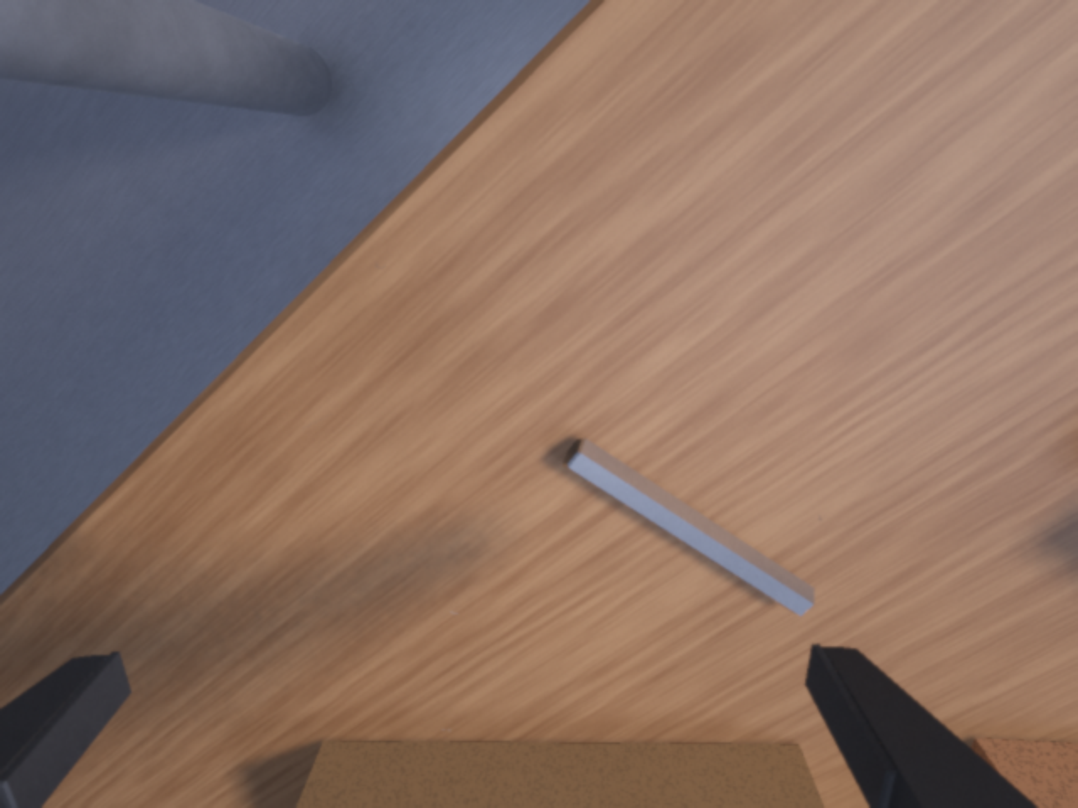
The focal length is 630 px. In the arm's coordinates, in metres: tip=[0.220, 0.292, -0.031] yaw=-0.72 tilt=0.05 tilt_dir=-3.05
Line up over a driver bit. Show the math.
Driver bit: at (688, 526)
Spot straight below the gripper: (504, 458)
Error right in the image ≈ 0.040 m
Error up in the image ≈ -0.013 m
Image right, in the arm's axes = (cos(yaw), sin(yaw)) = (cos(-0.72), sin(-0.72)) = (0.752, -0.659)
Image up, in the arm's axes = (-sin(yaw), cos(yaw)) = (0.659, 0.752)
Move = error right × image right + error up × image up = 0.040 × (0.752, -0.659) + (-0.013) × (0.659, 0.752) = (0.022, -0.036) m
New position = tip + move = (0.220, 0.292) + (0.022, -0.036) = (0.242, 0.256) m
Distance to move = √(0.022² + (-0.036)²) = 0.042 m
Lined up before moving (within 0.02 m)? 0.042 ≥ 0.02, so no
